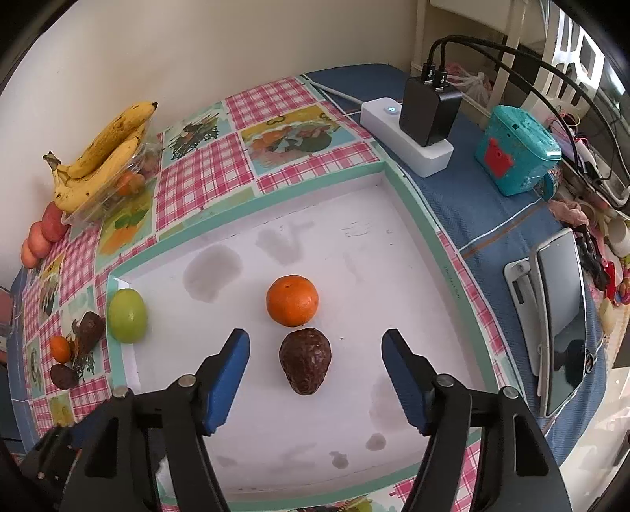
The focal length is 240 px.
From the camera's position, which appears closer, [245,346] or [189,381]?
[189,381]

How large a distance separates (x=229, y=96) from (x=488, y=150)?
0.398m

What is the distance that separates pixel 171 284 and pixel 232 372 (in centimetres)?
15.1

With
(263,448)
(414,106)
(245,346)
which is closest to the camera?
(245,346)

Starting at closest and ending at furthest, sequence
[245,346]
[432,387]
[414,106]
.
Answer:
[432,387] < [245,346] < [414,106]

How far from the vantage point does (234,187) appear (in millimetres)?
225

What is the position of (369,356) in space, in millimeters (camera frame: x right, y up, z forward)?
(40, -61, 161)

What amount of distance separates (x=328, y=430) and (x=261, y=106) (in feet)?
1.296

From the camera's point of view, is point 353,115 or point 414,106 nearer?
point 414,106

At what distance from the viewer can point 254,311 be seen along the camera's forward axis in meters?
0.181

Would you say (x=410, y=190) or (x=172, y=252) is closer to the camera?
(x=410, y=190)

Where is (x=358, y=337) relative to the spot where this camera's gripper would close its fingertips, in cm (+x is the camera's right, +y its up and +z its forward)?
(3.1, -1.1, 3.8)

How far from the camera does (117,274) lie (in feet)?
0.608

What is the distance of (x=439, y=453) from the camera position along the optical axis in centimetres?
4.2

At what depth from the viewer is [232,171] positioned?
0.233m

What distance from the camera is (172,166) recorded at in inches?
10.63

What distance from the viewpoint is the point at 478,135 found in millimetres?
240

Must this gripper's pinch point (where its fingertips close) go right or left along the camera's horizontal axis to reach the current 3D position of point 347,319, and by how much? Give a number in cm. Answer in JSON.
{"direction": "right", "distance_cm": 2.3}

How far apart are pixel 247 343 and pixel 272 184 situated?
161mm

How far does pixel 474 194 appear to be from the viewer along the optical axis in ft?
0.666

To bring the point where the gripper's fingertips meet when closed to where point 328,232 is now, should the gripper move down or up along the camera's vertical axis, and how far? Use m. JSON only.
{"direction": "up", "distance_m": 0.068}

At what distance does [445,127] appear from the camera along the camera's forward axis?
6.94 inches

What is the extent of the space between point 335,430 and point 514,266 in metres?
0.211

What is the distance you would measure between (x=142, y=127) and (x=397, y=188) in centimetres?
34.1

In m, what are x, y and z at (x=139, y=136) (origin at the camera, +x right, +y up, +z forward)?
(-0.237, 0.183, 0.227)

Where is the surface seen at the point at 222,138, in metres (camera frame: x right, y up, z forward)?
(-0.124, 0.179, 0.275)

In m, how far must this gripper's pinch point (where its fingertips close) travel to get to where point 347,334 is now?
0.047
